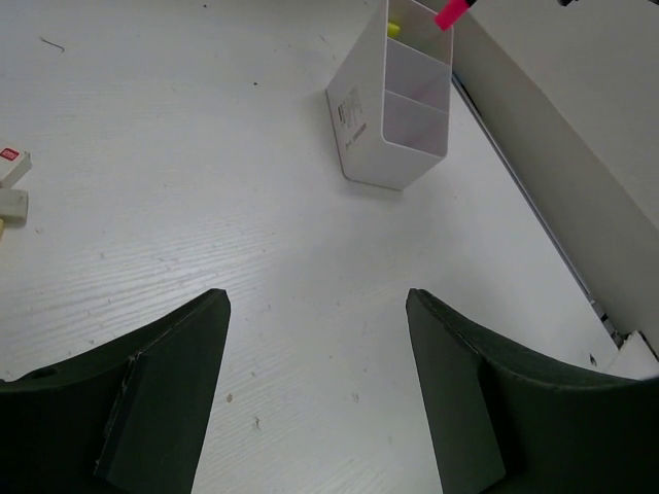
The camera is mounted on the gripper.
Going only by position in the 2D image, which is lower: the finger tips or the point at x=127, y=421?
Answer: the point at x=127, y=421
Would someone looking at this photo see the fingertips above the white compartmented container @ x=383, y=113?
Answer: no
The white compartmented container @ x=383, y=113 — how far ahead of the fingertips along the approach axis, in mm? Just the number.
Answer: 276
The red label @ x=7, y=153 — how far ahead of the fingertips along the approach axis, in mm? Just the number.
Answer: 138
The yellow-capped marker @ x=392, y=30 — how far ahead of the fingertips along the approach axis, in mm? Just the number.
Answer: 375
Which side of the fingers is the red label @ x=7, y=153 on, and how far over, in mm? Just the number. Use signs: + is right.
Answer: -210
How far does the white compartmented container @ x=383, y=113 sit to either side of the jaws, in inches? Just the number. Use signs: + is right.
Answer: 2.3
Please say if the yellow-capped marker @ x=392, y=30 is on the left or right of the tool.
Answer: right
